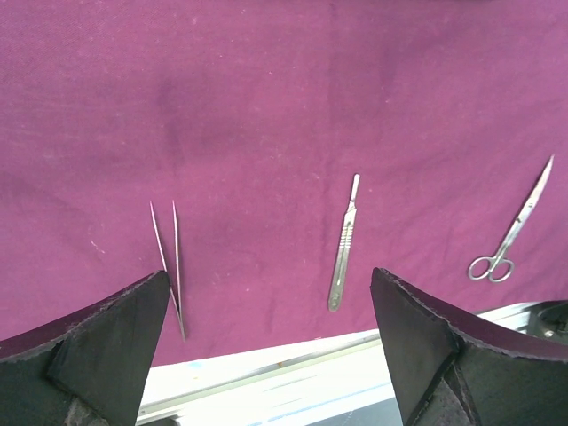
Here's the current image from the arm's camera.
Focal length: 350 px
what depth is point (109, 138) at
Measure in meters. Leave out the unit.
0.222

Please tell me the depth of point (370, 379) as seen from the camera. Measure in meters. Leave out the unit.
0.388

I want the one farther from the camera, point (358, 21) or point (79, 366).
point (358, 21)

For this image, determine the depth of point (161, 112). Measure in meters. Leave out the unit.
0.222

